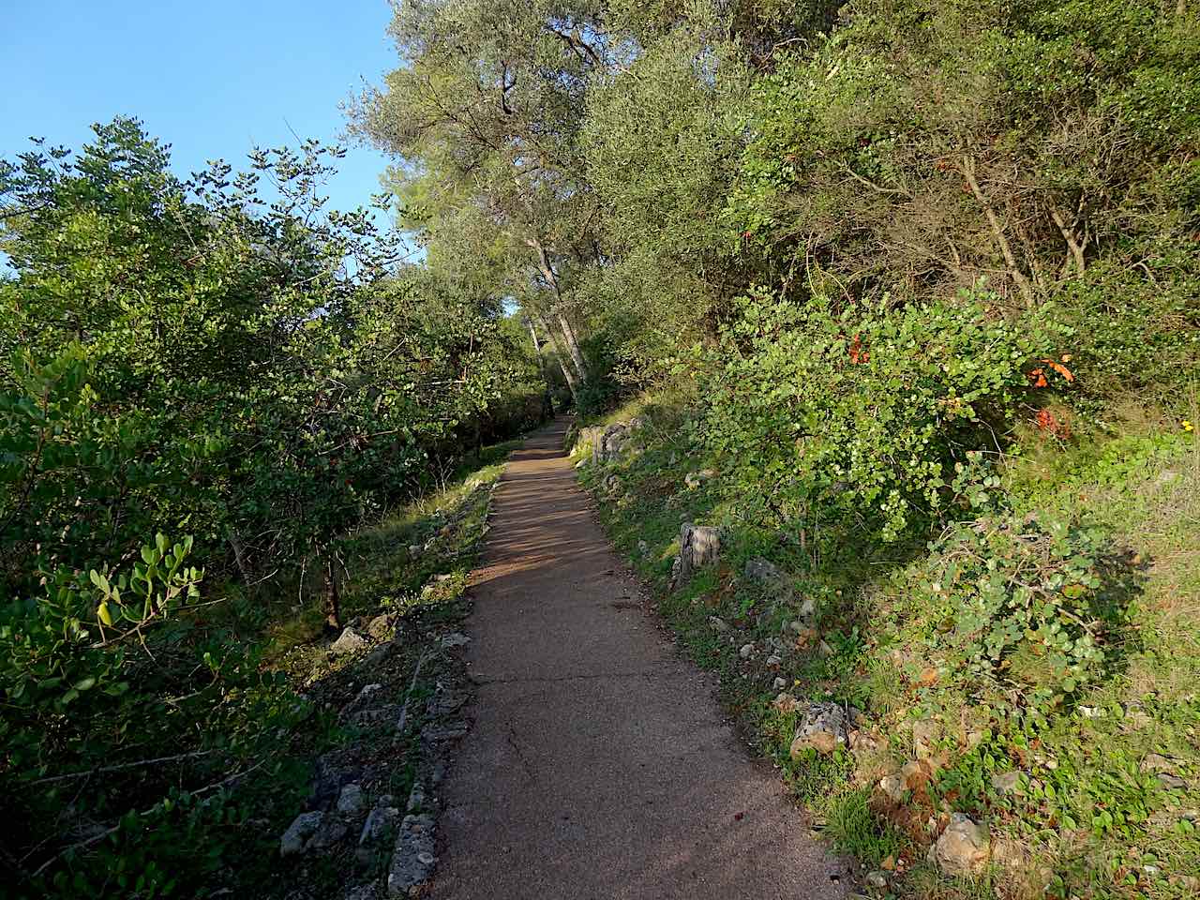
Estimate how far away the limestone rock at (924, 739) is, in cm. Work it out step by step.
Edges: (926, 719), (926, 759)
True size: about 25.6 cm
Size in the image = 759 - 719 = 40 px
Focal length: about 590 px
Depth = focal length * true size / size in the image = 590 * 25.6 / 40 = 377.6 cm
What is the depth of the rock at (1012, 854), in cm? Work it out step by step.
Edges: (991, 858), (1029, 858)
True size: about 18.9 cm
Size in the image = 1029 - 991 = 38 px
Depth = focal length * true size / size in the image = 590 * 18.9 / 38 = 293.4 cm
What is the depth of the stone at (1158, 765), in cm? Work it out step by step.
Edges: (1141, 763), (1175, 771)
True size: about 18.1 cm
Size in the image = sqrt((1175 - 1141)^2 + (771 - 763)^2) = 35 px
Depth = focal length * true size / size in the image = 590 * 18.1 / 35 = 305.1 cm
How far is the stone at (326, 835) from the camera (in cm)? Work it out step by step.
Edges: (340, 820), (314, 849)
True size: about 26.7 cm
Size in the image = sqrt((340 - 314)^2 + (849 - 820)^2) = 39 px
Depth = focal length * true size / size in the image = 590 * 26.7 / 39 = 403.9 cm
